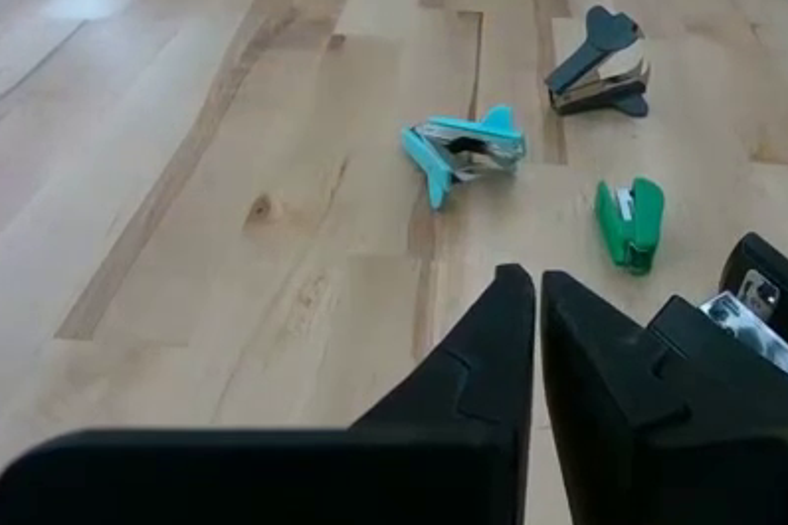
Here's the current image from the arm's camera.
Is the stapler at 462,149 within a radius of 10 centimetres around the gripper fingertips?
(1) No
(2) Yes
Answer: 1
